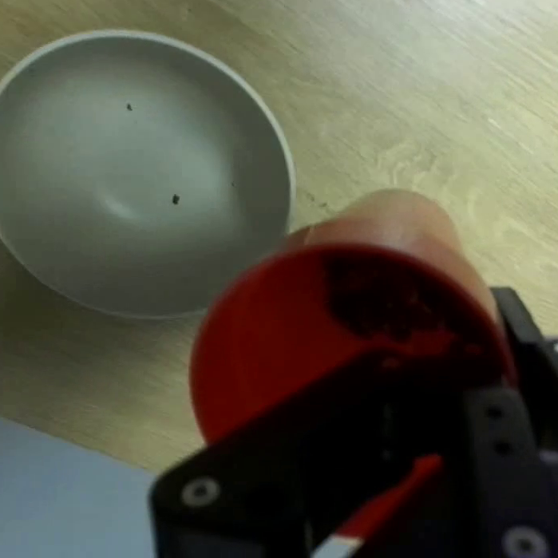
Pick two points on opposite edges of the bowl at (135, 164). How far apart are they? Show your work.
Real span ≈ 15.1 cm
Edge pixels: (19, 260), (242, 78)
Span in pixels = √((242 - 19)² + (260 - 78)²) = 288 px
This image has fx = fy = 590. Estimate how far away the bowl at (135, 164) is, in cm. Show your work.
Distance from the camera = focal length × real span / span in pixels = 590 × 15.1 / 288 = 30.9 cm
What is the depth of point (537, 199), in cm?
39.6
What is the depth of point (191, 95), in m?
0.32
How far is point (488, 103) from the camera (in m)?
0.36
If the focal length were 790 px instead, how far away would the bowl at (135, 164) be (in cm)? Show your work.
Distance from the camera = focal length × real span / span in pixels = 790 × 15.1 / 288 = 41.4 cm
